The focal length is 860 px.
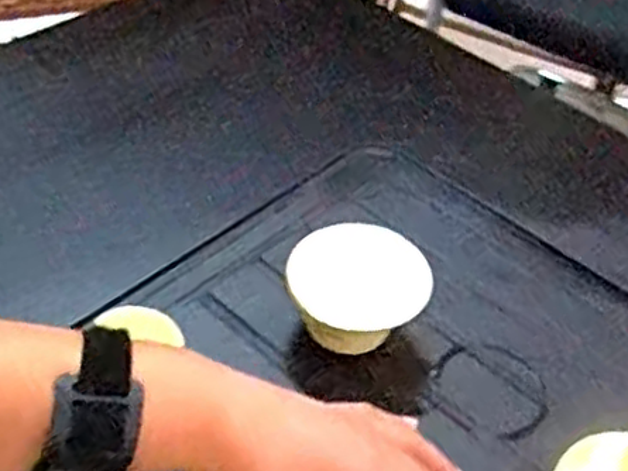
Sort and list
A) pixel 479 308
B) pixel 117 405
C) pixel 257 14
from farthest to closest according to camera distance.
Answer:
pixel 257 14 → pixel 479 308 → pixel 117 405

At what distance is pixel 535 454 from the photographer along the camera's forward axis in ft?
1.750

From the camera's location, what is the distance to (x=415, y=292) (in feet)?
1.753

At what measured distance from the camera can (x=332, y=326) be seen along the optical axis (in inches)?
20.94

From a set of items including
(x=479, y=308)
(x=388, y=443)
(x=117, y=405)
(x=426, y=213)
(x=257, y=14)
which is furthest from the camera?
(x=257, y=14)

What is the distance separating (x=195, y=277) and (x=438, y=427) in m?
0.201

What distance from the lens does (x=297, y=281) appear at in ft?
1.780

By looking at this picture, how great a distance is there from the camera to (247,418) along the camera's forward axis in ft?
1.239

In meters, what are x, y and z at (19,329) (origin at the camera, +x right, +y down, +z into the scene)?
(-0.123, 0.039, 0.359)

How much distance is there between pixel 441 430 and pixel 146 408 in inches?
9.62

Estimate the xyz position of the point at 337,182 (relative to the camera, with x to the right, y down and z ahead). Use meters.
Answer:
(0.019, -0.043, 0.691)

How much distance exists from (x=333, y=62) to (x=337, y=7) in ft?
0.202

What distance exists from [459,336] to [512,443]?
0.085 meters

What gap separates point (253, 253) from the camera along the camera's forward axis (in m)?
0.634

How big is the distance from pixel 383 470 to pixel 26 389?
165 mm

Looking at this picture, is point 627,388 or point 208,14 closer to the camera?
point 627,388

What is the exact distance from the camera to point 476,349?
589 millimetres

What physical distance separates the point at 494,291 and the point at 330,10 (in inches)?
12.39

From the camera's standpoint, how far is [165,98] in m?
0.744

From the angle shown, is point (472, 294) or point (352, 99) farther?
point (352, 99)

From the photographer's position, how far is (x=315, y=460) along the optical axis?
0.385 m

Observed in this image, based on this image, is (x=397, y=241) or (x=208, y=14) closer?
(x=397, y=241)

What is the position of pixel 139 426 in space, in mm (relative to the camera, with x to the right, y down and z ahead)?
(-71, 78, 351)
